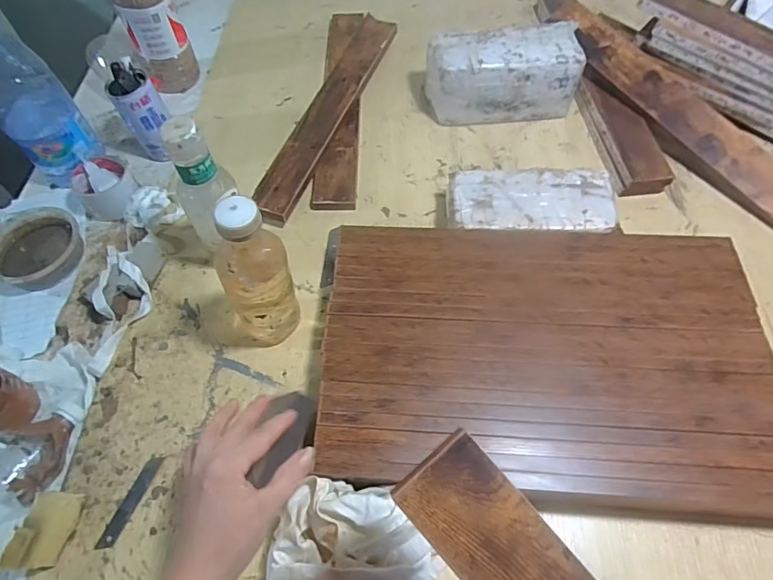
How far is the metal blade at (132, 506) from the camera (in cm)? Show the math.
Edges: (159, 456), (102, 549)
Real size ≈ 11.3 cm
Size in the image = √((159 − 102)² + (549 − 456)²) = 109 px
Focal length ≈ 480 px
Distance = focal length × real size / size in the image = 480 × 11.3 / 109 = 49.8 cm
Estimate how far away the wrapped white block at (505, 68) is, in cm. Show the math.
Edges: (424, 81), (585, 66)
Real size ≈ 24.8 cm
Size in the image = √((585 − 424)² + (81 − 66)²) = 162 px
Distance = focal length × real size / size in the image = 480 × 24.8 / 162 = 73.5 cm
